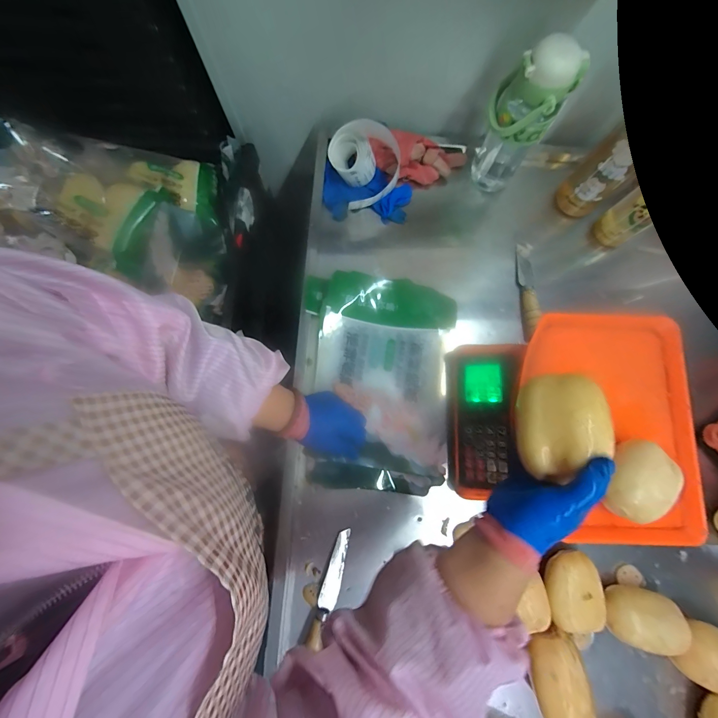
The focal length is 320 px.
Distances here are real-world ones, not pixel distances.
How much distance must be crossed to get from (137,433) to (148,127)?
63.9cm

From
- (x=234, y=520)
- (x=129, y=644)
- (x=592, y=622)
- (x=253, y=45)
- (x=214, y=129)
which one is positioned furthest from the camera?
(x=214, y=129)

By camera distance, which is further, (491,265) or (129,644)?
(491,265)

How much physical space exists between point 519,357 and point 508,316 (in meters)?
1.02

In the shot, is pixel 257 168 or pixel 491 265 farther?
pixel 491 265

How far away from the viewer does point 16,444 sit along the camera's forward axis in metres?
0.16

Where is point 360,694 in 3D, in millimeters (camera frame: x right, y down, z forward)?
(1, 252, 244)

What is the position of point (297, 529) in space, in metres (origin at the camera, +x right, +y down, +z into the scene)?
(-0.096, 0.268, 0.508)

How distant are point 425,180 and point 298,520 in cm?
63.5

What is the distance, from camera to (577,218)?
23.71 inches

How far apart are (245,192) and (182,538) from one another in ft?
1.93

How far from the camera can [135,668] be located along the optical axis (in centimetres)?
15.9

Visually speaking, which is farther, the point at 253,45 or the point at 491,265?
the point at 491,265

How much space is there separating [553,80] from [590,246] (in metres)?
0.32

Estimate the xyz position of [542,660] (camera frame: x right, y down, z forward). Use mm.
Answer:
(241, 396, 426)

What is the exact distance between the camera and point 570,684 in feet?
1.33

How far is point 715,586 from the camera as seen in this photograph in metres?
0.53

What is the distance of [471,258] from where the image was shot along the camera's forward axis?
49.72 inches

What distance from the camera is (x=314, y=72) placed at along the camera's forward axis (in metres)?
0.57

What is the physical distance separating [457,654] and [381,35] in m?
0.79

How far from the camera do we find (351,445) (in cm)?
48.8

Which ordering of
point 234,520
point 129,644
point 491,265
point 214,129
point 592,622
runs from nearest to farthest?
point 129,644 < point 234,520 < point 592,622 < point 214,129 < point 491,265

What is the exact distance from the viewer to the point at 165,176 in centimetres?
56.6
